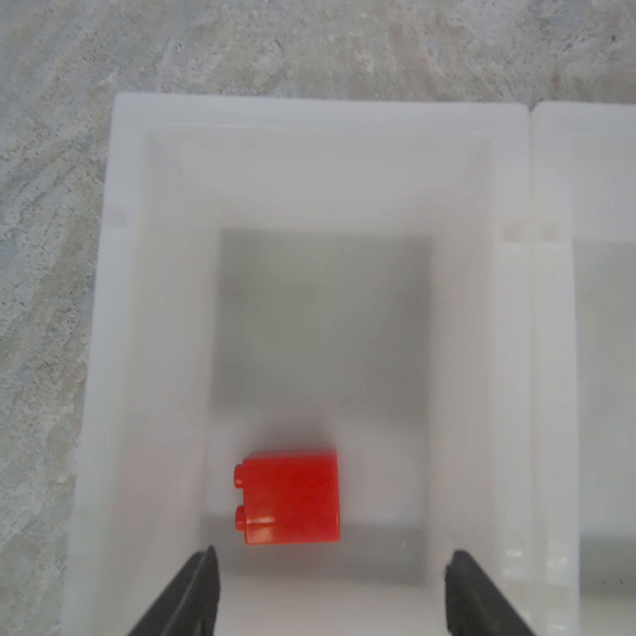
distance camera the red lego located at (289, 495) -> Looks like 164 millimeters.
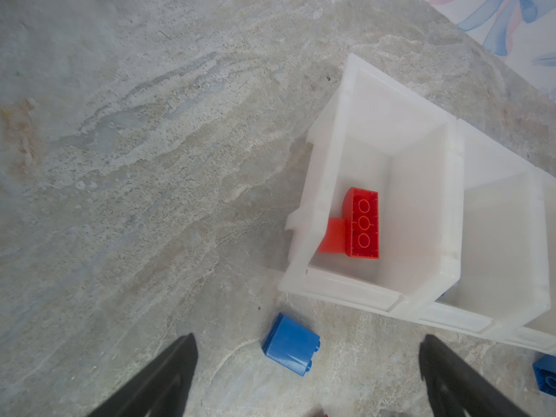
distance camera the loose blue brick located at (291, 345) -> Looks like 190 millimeters.
